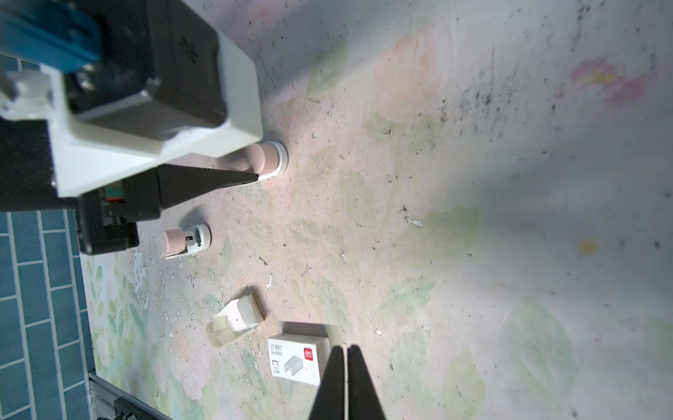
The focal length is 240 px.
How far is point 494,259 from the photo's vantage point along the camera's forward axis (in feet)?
0.428

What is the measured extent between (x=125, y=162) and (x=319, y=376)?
0.555 ft

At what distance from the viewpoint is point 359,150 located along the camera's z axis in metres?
0.173

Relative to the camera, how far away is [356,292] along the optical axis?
0.178 meters

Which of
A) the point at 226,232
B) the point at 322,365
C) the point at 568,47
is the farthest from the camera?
the point at 226,232

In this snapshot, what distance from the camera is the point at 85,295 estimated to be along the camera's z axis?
22.46 inches

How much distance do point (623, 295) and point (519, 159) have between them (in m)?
0.072

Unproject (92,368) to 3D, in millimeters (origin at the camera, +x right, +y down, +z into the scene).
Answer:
(-593, 359, 595)

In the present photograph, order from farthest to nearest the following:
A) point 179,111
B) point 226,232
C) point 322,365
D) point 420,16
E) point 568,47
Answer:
point 226,232 > point 322,365 > point 420,16 > point 568,47 > point 179,111

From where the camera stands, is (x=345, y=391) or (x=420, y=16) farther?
(x=420, y=16)

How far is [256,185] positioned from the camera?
23.3cm

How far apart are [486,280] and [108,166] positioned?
181 millimetres

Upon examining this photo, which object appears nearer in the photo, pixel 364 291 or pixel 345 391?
pixel 345 391

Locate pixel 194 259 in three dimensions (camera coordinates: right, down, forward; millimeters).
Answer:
(-172, 57, 301)

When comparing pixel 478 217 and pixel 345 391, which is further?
pixel 478 217

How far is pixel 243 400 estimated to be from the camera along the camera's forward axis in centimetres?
26.0

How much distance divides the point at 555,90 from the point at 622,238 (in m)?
0.069

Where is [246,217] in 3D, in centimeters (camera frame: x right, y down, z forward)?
(-8.8, 0.8, 24.3)

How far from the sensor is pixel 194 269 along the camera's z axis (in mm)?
303

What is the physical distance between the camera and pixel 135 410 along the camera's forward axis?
41.0cm

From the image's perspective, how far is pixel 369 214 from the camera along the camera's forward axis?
170 millimetres

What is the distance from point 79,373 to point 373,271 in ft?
2.688

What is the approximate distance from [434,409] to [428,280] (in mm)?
78
